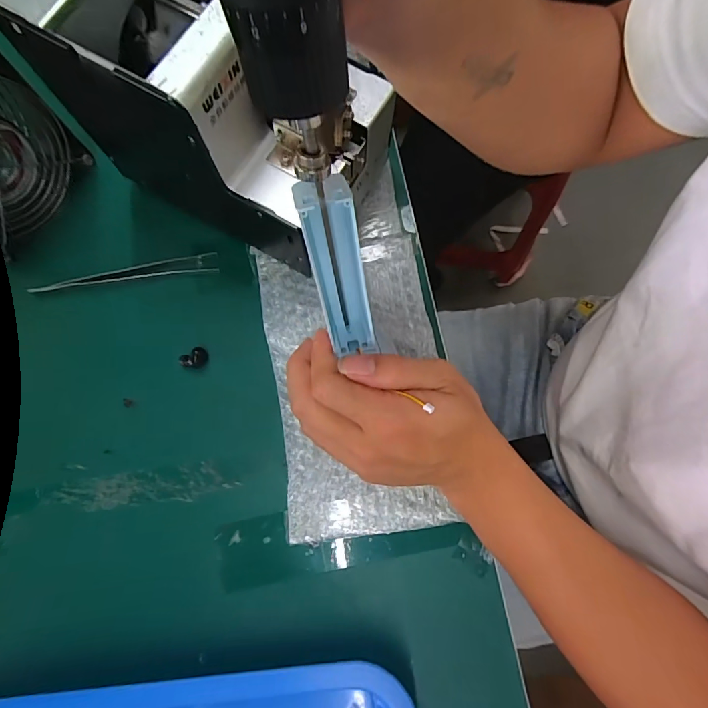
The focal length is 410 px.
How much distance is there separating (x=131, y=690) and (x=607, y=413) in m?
0.359

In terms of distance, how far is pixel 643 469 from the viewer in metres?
0.263

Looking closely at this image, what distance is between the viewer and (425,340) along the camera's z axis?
12.06 inches

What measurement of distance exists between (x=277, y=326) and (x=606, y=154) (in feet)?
0.850

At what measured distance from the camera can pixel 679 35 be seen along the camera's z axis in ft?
0.696

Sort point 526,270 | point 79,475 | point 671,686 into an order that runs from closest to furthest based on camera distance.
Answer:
point 671,686 → point 79,475 → point 526,270

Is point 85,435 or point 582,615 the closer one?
point 582,615

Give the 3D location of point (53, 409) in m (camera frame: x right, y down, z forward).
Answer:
(-0.222, 0.041, 0.304)

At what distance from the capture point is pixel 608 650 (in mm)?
234

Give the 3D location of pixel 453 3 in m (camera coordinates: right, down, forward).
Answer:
(0.033, -0.114, 0.134)

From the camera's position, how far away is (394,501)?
29.0 centimetres

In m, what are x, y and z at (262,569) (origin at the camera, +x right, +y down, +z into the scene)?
(-0.062, 0.147, 0.281)

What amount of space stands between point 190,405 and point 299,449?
9.0 centimetres

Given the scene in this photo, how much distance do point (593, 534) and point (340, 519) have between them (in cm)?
16.3

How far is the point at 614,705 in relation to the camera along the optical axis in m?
0.236

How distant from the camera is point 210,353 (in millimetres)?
317

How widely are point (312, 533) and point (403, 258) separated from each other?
0.215m

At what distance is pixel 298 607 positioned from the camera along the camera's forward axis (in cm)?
27.6

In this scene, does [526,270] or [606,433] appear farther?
[526,270]

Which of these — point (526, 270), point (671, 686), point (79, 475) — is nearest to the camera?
point (671, 686)

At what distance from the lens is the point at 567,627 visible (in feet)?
0.802

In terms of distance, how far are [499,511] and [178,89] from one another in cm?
29.1

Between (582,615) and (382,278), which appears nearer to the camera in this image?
(582,615)
